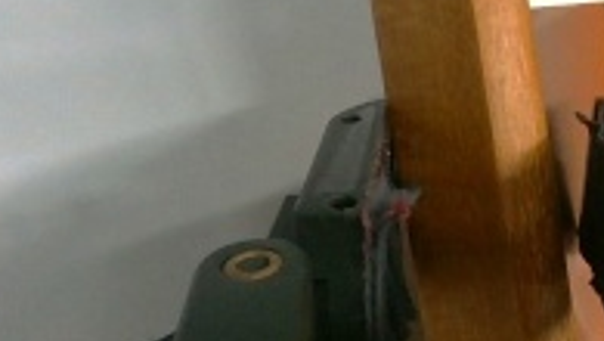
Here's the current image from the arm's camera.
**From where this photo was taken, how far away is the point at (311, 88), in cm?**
16.4 centimetres

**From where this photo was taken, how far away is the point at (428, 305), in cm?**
9.7 centimetres

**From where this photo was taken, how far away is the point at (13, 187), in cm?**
12.1 centimetres

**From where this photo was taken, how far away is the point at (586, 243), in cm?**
9.5 centimetres

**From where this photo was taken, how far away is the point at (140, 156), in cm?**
13.5 centimetres

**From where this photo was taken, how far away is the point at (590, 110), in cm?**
10.9 centimetres

